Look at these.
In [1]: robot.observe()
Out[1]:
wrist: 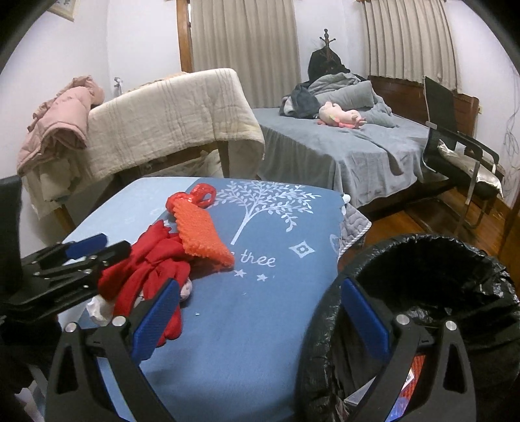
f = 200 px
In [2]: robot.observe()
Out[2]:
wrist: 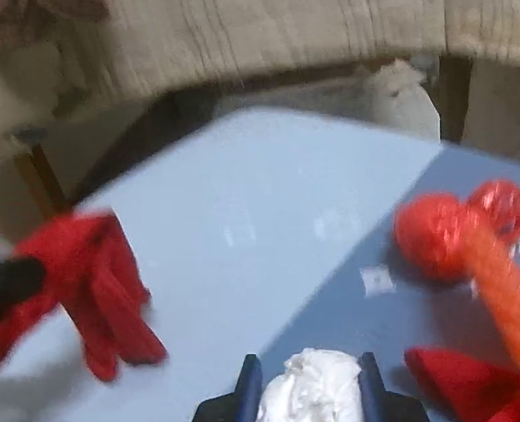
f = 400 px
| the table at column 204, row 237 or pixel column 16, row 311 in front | pixel column 16, row 311 |
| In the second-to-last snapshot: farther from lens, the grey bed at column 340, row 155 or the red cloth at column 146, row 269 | the grey bed |
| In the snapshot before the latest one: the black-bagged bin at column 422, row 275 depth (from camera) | 227 mm |
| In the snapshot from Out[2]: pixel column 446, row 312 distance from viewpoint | 189 mm |
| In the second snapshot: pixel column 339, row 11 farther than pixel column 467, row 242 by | 327 mm |
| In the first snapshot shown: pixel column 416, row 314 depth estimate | 238 mm |
